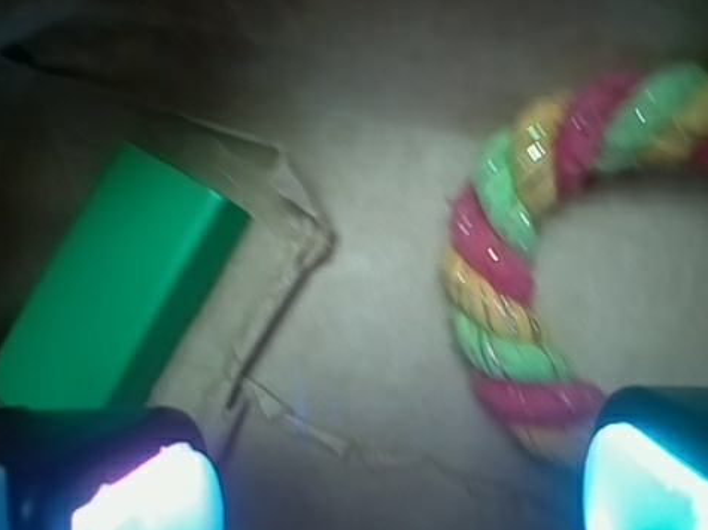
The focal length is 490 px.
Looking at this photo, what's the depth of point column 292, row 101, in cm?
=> 11.6 centimetres
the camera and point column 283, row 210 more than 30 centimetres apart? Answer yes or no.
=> no
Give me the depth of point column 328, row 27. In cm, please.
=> 10.6 centimetres
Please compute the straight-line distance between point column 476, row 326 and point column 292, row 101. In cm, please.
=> 6.7 centimetres
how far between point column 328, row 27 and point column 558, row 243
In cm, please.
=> 6.8 centimetres
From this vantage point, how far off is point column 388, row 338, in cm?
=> 10.6 centimetres
